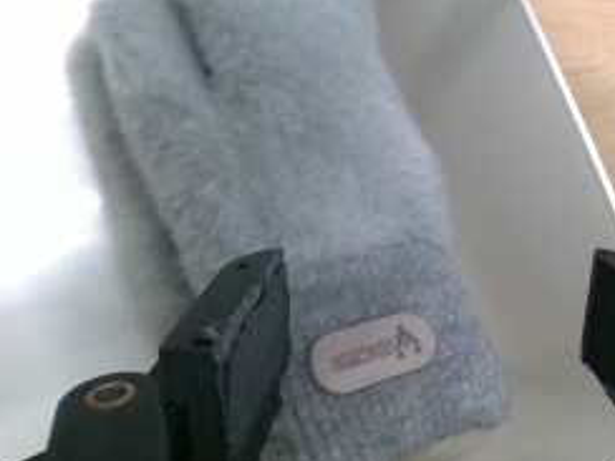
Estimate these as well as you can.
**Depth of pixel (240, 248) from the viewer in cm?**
16 cm from the camera.

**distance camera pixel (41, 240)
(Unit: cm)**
About 19 cm from the camera.

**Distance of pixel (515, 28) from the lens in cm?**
Close to 19 cm.

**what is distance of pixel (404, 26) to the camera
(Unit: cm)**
The depth is 23 cm.

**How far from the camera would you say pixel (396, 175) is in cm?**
I'd estimate 17 cm.

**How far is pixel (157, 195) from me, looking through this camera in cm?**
17 cm from the camera.

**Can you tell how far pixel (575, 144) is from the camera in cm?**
Estimated at 18 cm.

